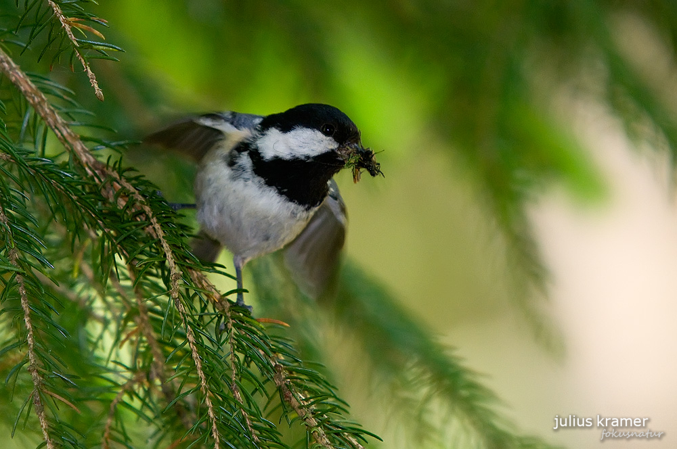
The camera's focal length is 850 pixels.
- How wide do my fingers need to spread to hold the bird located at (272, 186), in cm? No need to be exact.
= 6
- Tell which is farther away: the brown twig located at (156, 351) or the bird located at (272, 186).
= bird
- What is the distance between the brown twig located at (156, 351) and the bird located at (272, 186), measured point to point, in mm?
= 65
